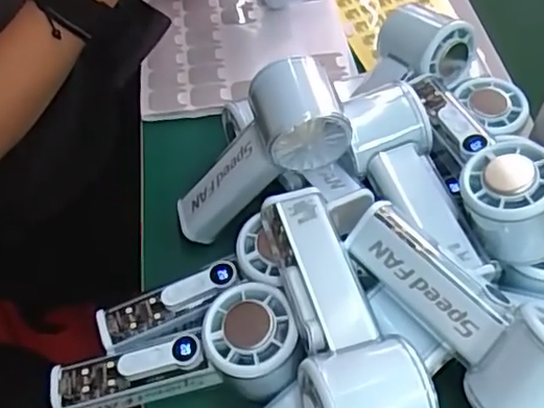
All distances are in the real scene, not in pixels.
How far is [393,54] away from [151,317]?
0.884 ft

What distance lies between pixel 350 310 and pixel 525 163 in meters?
0.14

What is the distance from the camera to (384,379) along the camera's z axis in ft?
1.14

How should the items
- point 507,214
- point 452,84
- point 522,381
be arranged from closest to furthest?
point 522,381 → point 507,214 → point 452,84

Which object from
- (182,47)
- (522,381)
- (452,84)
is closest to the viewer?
(522,381)

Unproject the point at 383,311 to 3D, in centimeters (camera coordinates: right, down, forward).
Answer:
(6.8, 6.4, 39.7)

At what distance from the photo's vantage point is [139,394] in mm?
403

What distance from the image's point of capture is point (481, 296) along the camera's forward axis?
0.36m

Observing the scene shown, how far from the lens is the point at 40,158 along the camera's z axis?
1.986 feet

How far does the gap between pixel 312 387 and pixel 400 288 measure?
7.8 cm

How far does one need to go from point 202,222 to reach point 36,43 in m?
0.18

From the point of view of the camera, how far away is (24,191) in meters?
0.63

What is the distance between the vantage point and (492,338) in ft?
1.15

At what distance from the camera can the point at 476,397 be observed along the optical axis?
34.9 centimetres

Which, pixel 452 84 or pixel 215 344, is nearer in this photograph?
pixel 215 344

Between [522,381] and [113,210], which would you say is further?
[113,210]

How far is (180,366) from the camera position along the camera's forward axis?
39.3 centimetres

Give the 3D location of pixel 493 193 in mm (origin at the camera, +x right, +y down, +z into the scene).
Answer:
(130, -7, 378)

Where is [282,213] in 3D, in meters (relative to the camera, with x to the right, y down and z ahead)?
(0.006, 0.005, 0.387)

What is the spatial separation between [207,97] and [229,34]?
0.10 m

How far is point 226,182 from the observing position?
45.1cm

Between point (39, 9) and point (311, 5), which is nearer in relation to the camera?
point (39, 9)

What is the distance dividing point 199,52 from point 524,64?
3.128ft
